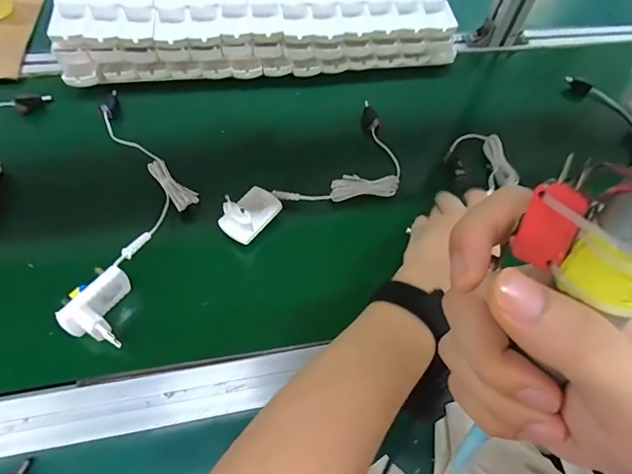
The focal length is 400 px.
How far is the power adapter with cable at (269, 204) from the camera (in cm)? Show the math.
Endpoints: (219, 226), (379, 119)
Actual size ≈ 21.0 cm
Size in pixels = √((379 − 219)² + (226 − 119)²) = 192 px
Depth = focal length × actual size ÷ size in pixels = 400 × 21.0 ÷ 192 = 43.8 cm
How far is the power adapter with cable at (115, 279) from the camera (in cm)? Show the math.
Endpoints: (117, 91), (65, 331)
Actual size ≈ 25.1 cm
Size in pixels = √((117 − 65)² + (331 − 91)²) = 246 px
Depth = focal length × actual size ÷ size in pixels = 400 × 25.1 ÷ 246 = 40.8 cm
